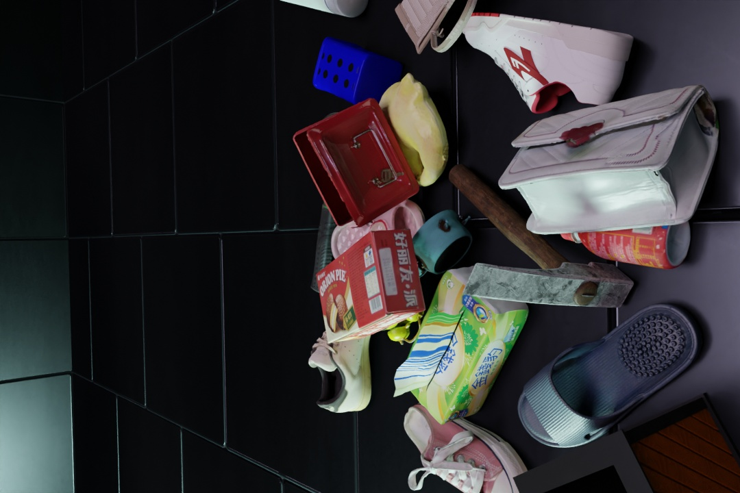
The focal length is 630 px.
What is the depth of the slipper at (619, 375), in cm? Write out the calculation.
Opposite edges: (529, 435), (684, 311)
Actual size parallel to the image plane ≈ 22.2 cm
Size in pixels = √((684 − 529)² + (435 − 311)²) = 198 px
Depth = focal length × actual size / size in pixels = 630 × 22.2 / 198 = 70.6 cm
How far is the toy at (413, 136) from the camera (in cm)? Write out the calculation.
Opposite edges: (396, 82), (441, 174)
Actual size parallel to the image plane ≈ 15.0 cm
Size in pixels = √((441 − 396)² + (174 − 82)²) = 102 px
Depth = focal length × actual size / size in pixels = 630 × 15.0 / 102 = 92.6 cm
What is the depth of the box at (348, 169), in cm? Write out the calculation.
Opposite edges: (332, 114), (382, 213)
Actual size parallel to the image plane ≈ 16.4 cm
Size in pixels = √((382 − 332)² + (213 − 114)²) = 111 px
Depth = focal length × actual size / size in pixels = 630 × 16.4 / 111 = 93.1 cm
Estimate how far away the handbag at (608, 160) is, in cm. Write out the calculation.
Opposite edges: (497, 183), (718, 142)
Actual size parallel to the image plane ≈ 23.6 cm
Size in pixels = √((718 − 497)² + (183 − 142)²) = 225 px
Depth = focal length × actual size / size in pixels = 630 × 23.6 / 225 = 66.1 cm
